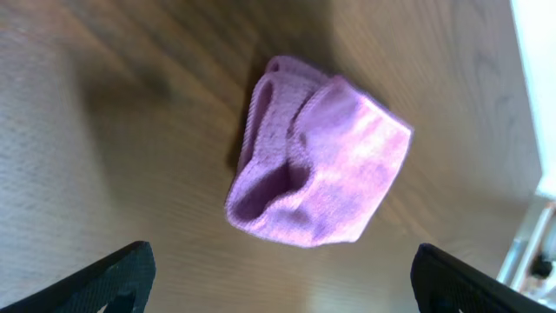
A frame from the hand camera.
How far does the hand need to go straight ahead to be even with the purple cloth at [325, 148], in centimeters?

9.9 cm

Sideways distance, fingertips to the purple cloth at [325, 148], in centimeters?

3.1 cm to the right

